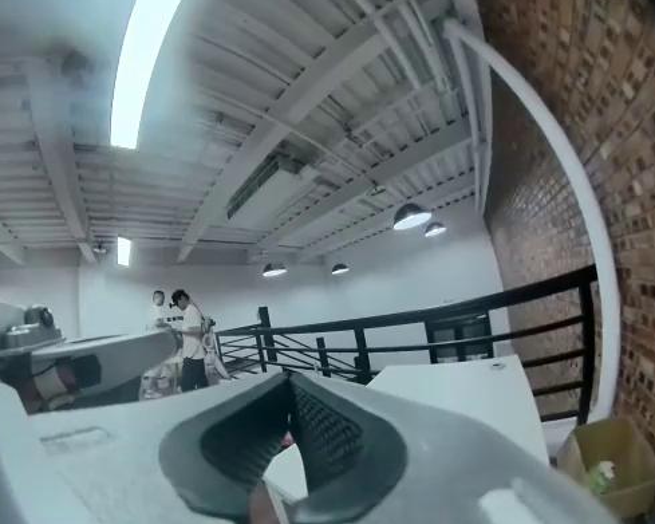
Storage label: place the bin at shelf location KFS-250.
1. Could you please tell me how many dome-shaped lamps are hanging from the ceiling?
There are four dome-shaped lamps hanging from the ceiling.
2. the depth at the table located at (452, 390) (cm)? Don't use digits.
sixty centimetres
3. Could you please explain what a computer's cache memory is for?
Cache memory keeps frequently used data close to the processor so that it can be reached more quickly.
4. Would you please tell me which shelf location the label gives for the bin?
The label gives shelf location KFS-250 for the bin.
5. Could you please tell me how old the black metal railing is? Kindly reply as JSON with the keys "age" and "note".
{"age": null, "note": "The railing's age can't be told from the photo."}
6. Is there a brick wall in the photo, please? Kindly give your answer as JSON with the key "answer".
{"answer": "yes"}
